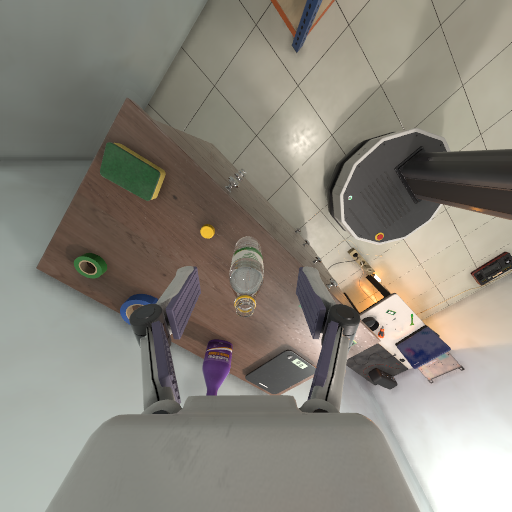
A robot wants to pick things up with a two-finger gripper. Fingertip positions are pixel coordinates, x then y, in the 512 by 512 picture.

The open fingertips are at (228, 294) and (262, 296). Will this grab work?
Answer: Yes

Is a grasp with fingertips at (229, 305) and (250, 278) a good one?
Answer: Yes

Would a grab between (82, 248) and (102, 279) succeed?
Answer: Yes

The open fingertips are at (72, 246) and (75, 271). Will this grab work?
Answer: No

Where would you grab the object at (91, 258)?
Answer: [[78, 251], [106, 276]]

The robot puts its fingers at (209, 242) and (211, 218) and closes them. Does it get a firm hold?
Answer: Yes

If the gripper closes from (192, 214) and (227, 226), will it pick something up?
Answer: No

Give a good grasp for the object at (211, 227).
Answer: [[197, 223], [218, 237]]

